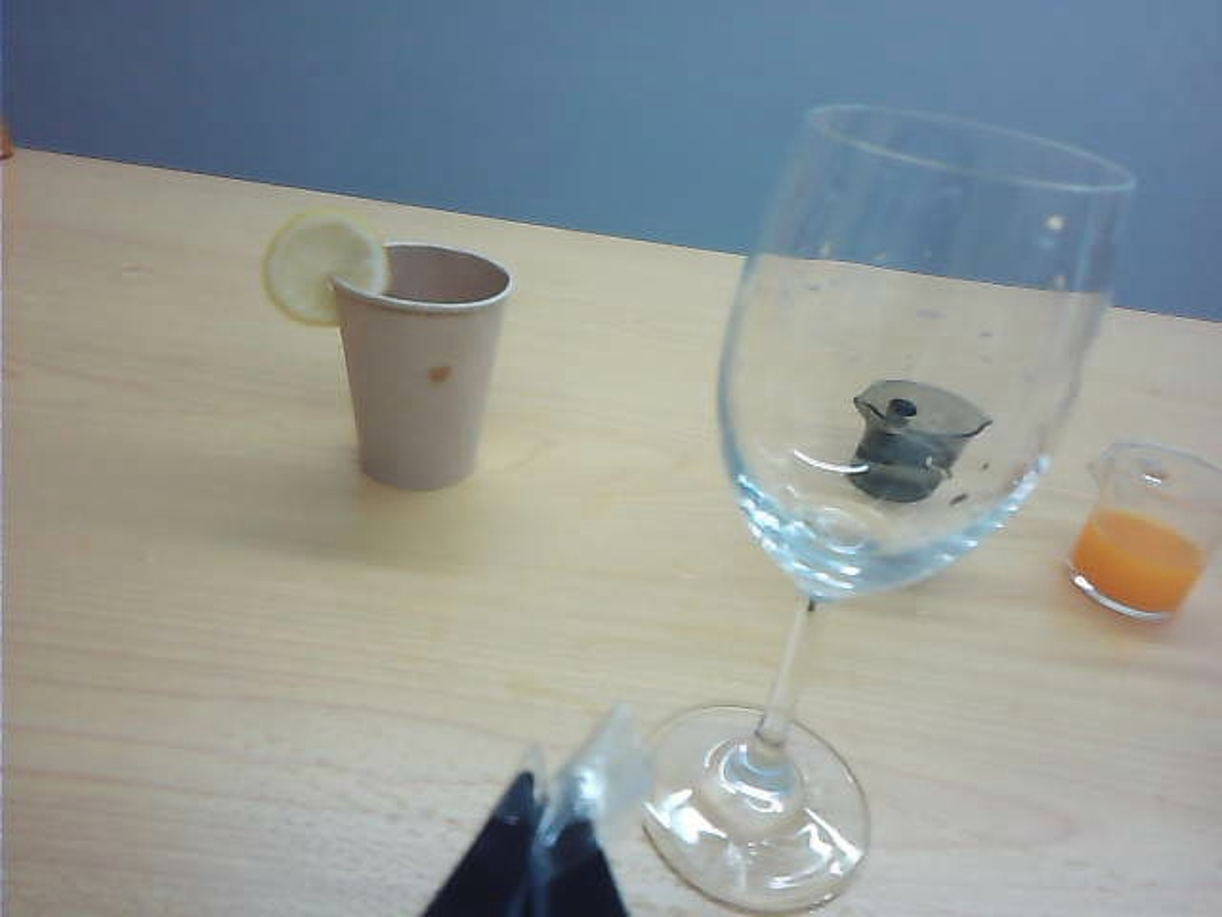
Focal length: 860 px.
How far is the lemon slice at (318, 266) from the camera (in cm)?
33.6
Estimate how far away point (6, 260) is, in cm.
54.0
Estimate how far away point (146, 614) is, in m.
0.304
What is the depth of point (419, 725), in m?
0.279
